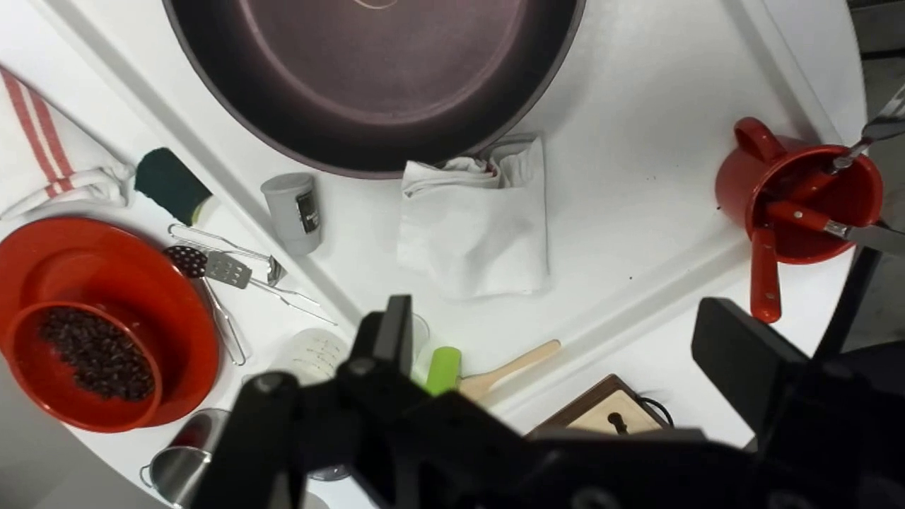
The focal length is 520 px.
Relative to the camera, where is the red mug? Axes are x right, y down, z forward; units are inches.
[8.7, -2.0, 15.5]
